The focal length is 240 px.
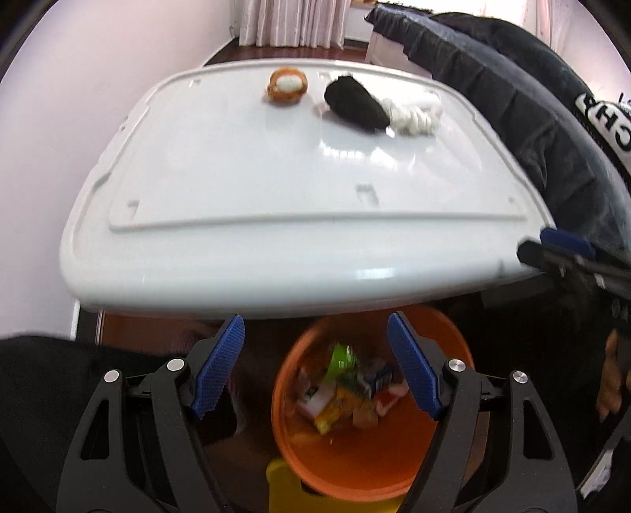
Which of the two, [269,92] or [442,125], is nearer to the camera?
[269,92]

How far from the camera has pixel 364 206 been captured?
0.207m

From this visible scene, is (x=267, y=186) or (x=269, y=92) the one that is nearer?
(x=267, y=186)

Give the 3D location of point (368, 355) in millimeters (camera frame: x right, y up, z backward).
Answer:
(98, -187, -422)

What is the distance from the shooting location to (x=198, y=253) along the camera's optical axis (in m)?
0.170

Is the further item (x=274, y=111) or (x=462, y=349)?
(x=274, y=111)

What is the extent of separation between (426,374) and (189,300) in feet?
0.505

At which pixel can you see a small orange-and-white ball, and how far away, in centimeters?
(287, 86), 25.1 centimeters

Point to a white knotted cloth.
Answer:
[414, 117]

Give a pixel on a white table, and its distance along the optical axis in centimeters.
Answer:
[256, 178], 20.9 centimeters

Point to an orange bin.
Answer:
(355, 474)

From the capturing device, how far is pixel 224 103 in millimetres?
269

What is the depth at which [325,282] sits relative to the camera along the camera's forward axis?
0.559ft

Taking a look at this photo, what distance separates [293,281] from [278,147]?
14.7 cm

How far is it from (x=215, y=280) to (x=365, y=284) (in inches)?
4.27

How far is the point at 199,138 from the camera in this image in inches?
9.08

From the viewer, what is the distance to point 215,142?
0.229 m

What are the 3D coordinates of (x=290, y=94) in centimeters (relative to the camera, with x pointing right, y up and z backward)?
(-3.5, 21.0, -26.3)

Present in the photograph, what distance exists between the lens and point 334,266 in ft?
0.581

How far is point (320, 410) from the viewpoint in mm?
359

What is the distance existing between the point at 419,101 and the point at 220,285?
1.249ft
